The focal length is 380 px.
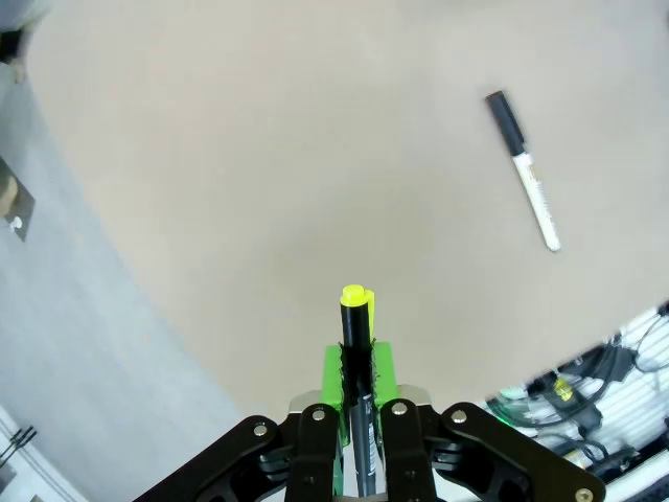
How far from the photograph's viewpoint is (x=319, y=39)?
251 millimetres

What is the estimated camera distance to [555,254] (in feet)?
0.953

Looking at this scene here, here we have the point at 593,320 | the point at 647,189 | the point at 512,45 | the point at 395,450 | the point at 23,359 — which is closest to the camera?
the point at 395,450

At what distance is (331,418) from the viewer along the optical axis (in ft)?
0.329

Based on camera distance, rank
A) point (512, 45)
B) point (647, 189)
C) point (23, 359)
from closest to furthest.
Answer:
point (512, 45) → point (647, 189) → point (23, 359)

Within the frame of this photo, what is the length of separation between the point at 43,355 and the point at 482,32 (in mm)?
2518

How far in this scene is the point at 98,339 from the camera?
5.249 feet

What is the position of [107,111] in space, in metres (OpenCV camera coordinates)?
(-0.211, -0.134, 0.292)

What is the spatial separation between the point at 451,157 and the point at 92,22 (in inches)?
13.84

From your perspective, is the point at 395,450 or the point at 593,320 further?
the point at 593,320

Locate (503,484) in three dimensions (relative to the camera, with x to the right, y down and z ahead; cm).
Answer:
(4.5, 6.1, 8.0)

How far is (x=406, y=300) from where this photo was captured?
325 mm

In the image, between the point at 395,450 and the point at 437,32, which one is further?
the point at 437,32

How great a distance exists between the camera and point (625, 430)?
52.9 centimetres

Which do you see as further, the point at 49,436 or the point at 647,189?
the point at 49,436

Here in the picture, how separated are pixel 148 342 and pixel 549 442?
158.2 centimetres

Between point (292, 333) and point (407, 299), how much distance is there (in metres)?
0.113

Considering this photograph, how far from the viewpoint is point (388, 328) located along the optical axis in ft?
1.110

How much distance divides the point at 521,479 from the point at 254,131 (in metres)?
0.283

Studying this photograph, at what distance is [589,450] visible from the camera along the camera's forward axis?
51.4 cm

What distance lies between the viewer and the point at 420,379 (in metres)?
0.356

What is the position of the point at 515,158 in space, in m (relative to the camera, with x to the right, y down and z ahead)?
(0.140, -0.074, 0.261)

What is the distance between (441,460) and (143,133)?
330 millimetres
